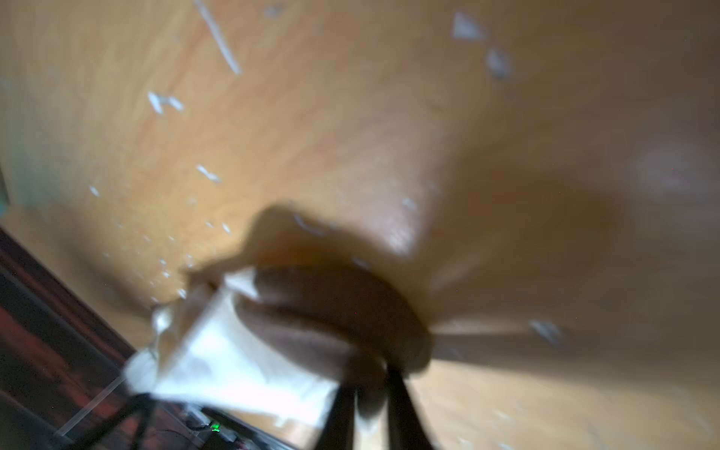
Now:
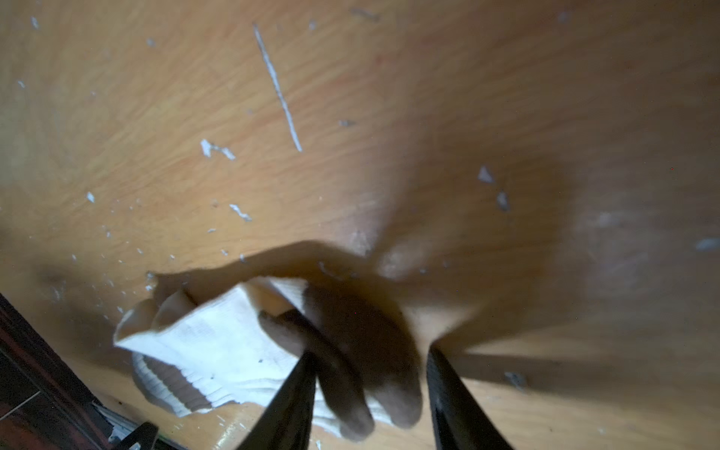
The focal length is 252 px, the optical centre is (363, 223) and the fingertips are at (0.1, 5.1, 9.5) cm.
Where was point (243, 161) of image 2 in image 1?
[190, 107]
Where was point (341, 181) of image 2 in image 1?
[290, 101]
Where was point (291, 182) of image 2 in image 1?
[241, 120]
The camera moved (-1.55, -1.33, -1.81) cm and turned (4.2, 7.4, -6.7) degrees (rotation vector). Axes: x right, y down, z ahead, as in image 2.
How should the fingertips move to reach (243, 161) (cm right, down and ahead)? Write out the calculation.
Match in image 1: (190, 107)
Lens distortion: small
Without the rotation = (190, 107) rotated by (-4.2, -7.4, 6.7) degrees = (160, 96)
Disparity in x = 160 - 243 = -83 px
Pixels from centre = 160 - 363 = -203 px
Depth = (focal length × move right - pixels from centre × move ahead) / disparity = (252 × (-1.55) - (-203) × (-1.81)) / (-83) = (-390.6 - 367.43) / (-83) = -758.03 / (-83) = 9.1 cm
Right of the camera ≈ -4.4 cm
Down from the camera ≈ -2.1 cm
Offset = (right, down, depth) - fingertips = (-4.4, -2.1, 9.1) - (0.1, 5.1, 9.5) = (-4.5, -7.2, -0.4) cm
Is that point where the fingertips would close? no
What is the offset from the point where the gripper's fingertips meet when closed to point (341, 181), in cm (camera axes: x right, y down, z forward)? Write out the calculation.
Match in image 1: (290, 101)
Lens distortion: small
Without the rotation = (290, 101) rotated by (-4.2, -7.4, 6.7) degrees = (271, 109)
Disparity in y = 109 - 181 = -72 px
Pixels from centre = 109 - 223 = -114 px
Depth = (focal length × move down - pixels from centre × move ahead) / disparity = (252 × (-1.33) - (-114) × (-1.81)) / (-72) = (-335.16 - 206.34) / (-72) = -541.5 / (-72) = 7.5 cm
Right of the camera = (x - centre x) × depth / focal length = (341 - 363) × 7.5 / 252 = -0.7 cm
Down from the camera = (y - centre y) × depth / focal length = (181 - 223) × 7.5 / 252 = -1.2 cm
Offset = (right, down, depth) - fingertips = (-0.7, -1.2, 7.5) - (0.1, 5.1, 9.5) = (-0.8, -6.3, -2.0) cm
Is that point where the fingertips would close? no
